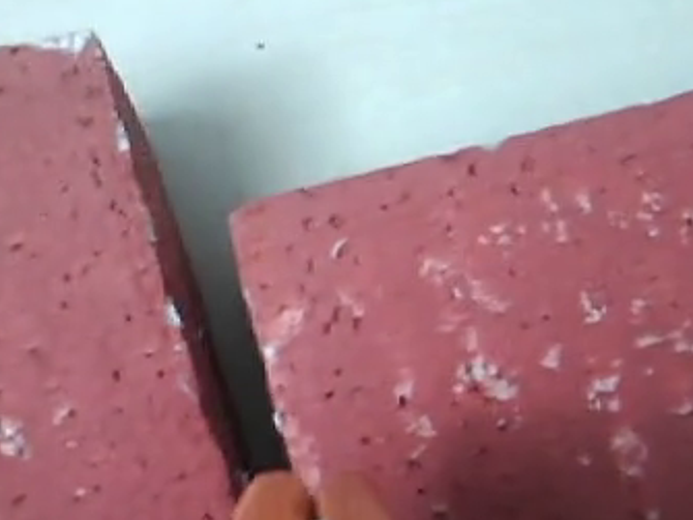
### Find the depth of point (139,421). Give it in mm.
That's 157 millimetres.

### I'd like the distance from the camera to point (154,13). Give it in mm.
Somewhere near 217 millimetres.

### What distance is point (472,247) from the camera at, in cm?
It's roughly 15.8 centimetres from the lens.

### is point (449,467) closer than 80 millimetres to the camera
No.

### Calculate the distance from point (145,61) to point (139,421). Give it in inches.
roughly 3.5 inches

